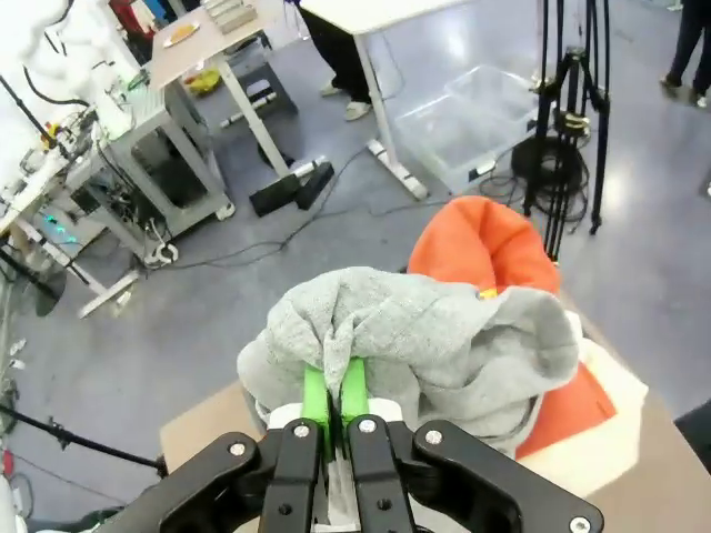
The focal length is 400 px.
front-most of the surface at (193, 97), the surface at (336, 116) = the surface at (336, 116)
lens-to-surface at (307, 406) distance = 0.11 m
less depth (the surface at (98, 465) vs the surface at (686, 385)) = the surface at (686, 385)
